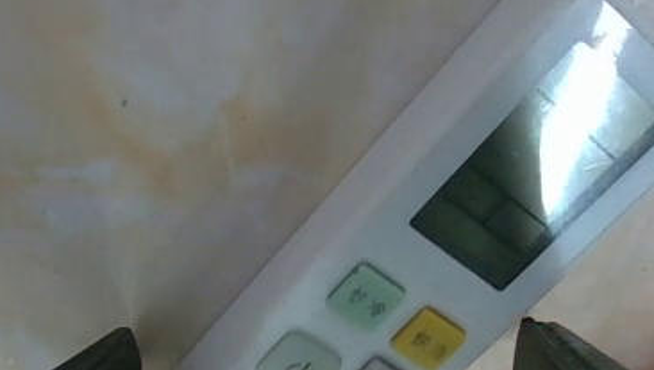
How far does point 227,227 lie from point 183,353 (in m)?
0.030

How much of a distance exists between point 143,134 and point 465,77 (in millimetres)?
55

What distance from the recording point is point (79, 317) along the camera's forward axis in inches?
5.85

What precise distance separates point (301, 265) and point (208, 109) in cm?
3.1

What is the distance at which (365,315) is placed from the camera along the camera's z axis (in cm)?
12.7

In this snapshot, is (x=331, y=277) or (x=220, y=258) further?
(x=220, y=258)

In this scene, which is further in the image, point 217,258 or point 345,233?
point 217,258

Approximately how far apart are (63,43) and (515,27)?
72 mm

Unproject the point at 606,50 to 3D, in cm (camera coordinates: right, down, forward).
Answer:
(4.0, -1.9, 11.1)

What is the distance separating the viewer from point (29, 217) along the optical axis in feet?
0.458

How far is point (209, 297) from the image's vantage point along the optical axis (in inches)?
5.83

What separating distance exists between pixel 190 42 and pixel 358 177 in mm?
35

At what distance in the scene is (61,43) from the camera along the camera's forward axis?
0.418 feet

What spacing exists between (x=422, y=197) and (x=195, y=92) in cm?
4.2

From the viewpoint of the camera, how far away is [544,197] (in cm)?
12.1

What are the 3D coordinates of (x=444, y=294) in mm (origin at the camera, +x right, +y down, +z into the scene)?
(19, 18, 127)

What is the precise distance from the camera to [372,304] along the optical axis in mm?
126

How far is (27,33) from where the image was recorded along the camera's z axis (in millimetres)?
126

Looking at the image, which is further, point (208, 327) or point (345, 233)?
point (208, 327)

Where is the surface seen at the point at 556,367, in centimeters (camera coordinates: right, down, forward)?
(3.9, 3.1, 12.9)

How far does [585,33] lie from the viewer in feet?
0.362
